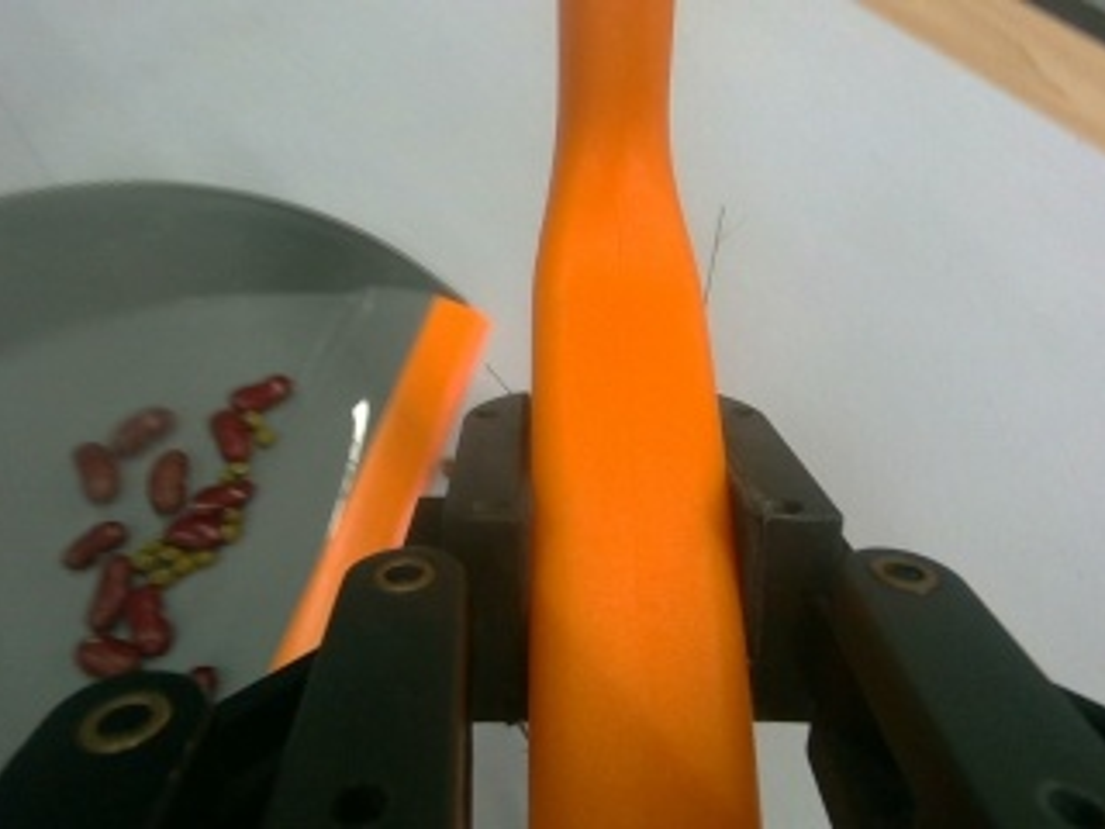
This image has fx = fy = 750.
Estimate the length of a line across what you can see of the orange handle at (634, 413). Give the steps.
Physical span: about 2.2 cm
Opposite edges: (534, 417), (717, 411)
Span in pixels = sqrt((717 - 534)^2 + (417 - 411)^2) = 183 px
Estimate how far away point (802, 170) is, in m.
0.249
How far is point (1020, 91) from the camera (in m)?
0.306
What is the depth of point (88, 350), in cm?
20.7
